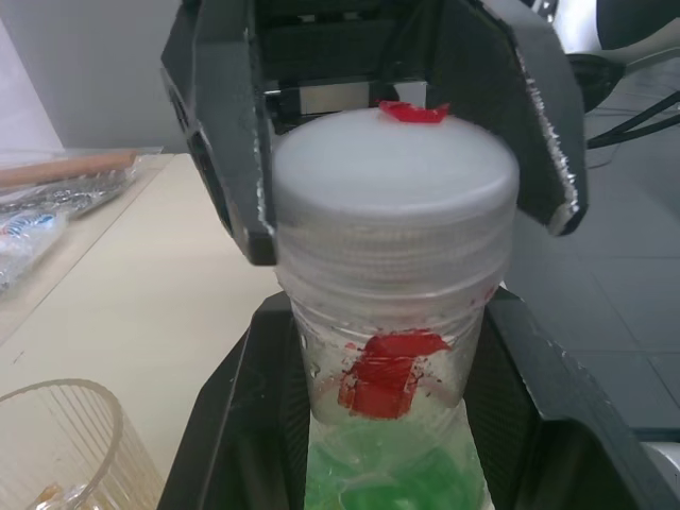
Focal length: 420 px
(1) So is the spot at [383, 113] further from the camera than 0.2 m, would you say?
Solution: No.
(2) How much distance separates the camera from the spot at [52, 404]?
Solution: That's 0.159 m.
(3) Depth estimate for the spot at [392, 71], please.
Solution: About 0.104 m from the camera.
